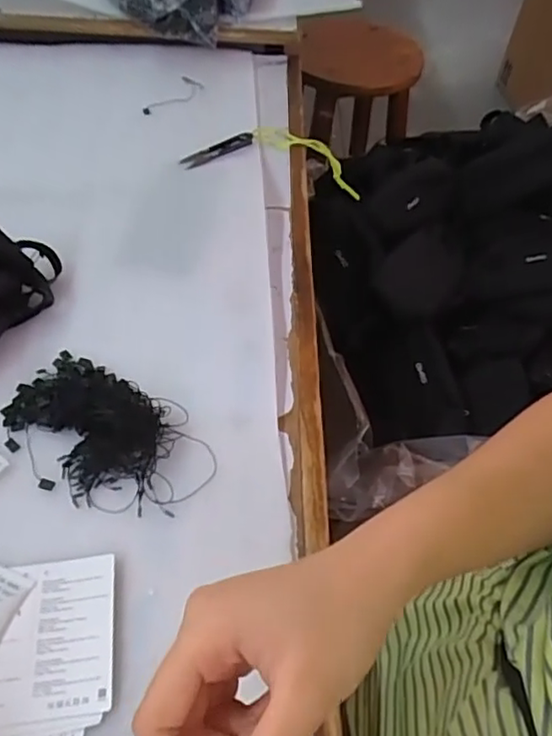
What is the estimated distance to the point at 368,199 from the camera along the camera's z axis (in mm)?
816

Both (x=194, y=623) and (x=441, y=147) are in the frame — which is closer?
(x=194, y=623)

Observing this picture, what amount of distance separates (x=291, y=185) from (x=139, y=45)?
0.33 metres

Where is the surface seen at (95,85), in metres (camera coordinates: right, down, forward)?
(-0.227, -0.356, 0.765)

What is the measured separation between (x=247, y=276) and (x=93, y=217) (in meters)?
0.18

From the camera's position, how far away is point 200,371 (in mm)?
500

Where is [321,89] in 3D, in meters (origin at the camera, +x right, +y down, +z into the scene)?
(0.087, -0.531, 1.168)

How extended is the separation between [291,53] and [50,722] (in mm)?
819

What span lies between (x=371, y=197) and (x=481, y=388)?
0.29 m

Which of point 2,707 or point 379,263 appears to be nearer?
point 2,707

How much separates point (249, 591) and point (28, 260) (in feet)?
1.31

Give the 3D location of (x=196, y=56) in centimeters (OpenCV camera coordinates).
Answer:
(-10.4, -40.8, 79.7)

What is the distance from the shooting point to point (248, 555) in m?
0.41

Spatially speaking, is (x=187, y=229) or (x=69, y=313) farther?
(x=187, y=229)

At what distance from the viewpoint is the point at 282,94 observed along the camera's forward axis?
823mm

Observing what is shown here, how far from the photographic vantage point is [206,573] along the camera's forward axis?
1.308ft

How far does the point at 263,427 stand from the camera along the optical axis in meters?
0.47

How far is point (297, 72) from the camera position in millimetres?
848

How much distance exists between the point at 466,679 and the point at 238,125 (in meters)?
0.70

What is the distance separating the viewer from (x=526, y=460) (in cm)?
33.1

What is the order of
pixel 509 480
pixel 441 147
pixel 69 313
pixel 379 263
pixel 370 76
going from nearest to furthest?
pixel 509 480, pixel 69 313, pixel 379 263, pixel 441 147, pixel 370 76

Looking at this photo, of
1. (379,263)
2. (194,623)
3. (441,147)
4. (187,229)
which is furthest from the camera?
(441,147)

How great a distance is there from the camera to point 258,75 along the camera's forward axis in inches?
32.91
